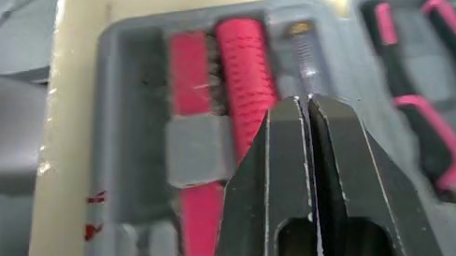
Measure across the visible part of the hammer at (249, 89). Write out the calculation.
Real span ≈ 2.1 cm
Edges: (227, 93), (273, 85)
Apparent span = sqrt((273 - 227)^2 + (93 - 85)^2) = 47 px
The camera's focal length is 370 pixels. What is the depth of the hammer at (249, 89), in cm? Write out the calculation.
Depth = focal length * real span / apparent span = 370 * 2.1 / 47 = 16.5 cm
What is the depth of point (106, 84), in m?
0.171
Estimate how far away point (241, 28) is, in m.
0.180
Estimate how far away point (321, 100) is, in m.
0.085
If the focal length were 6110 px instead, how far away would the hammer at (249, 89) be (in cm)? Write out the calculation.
Depth = focal length * real span / apparent span = 6110 * 2.1 / 47 = 273.0 cm
